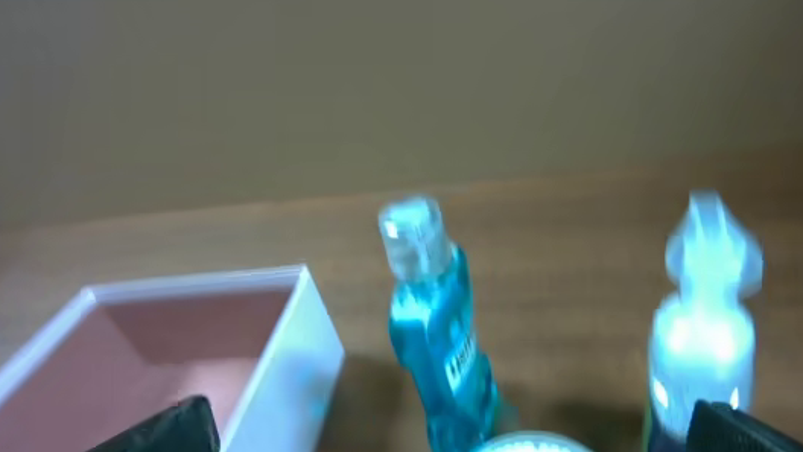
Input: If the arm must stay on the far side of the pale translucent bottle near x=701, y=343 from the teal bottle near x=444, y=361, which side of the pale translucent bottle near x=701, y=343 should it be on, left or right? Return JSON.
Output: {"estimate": "right"}
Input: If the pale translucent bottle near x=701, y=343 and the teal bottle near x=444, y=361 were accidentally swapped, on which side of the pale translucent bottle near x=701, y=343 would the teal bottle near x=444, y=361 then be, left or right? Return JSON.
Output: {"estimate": "right"}
